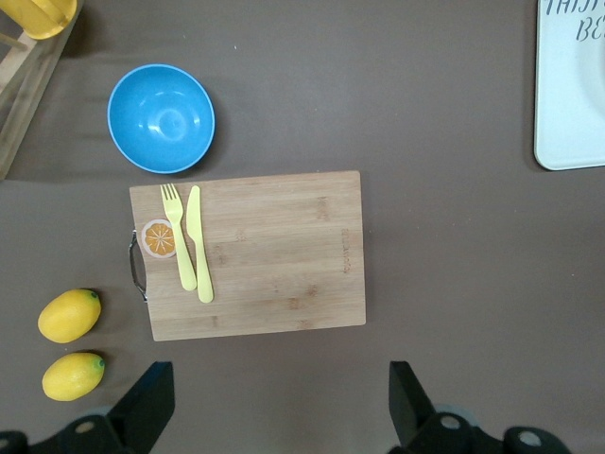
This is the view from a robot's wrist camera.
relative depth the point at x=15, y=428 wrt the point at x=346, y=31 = 0.082 m
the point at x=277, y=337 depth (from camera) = 0.579 m
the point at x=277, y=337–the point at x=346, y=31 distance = 0.461 m
